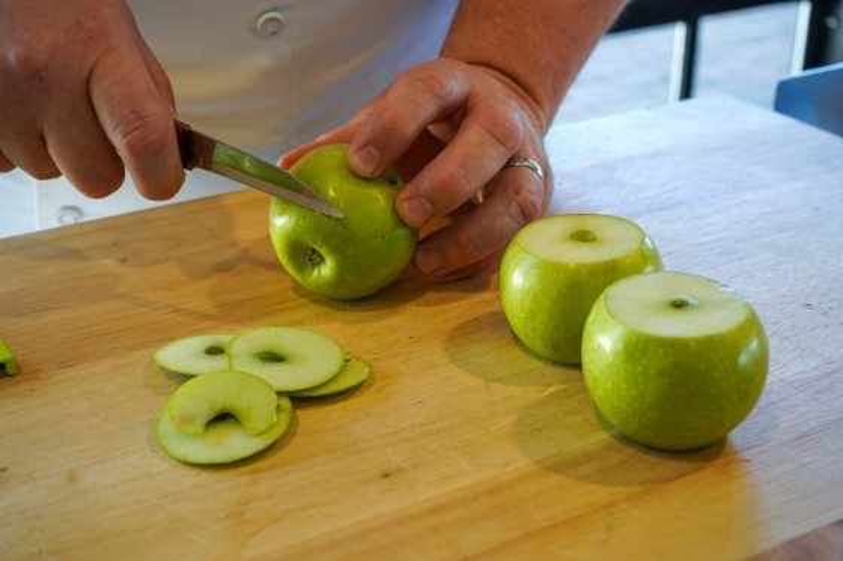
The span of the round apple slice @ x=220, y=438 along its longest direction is 2.2 inches.
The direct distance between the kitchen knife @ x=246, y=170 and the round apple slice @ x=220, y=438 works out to 5.6 inches.
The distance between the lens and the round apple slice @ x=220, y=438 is 27.0 inches.
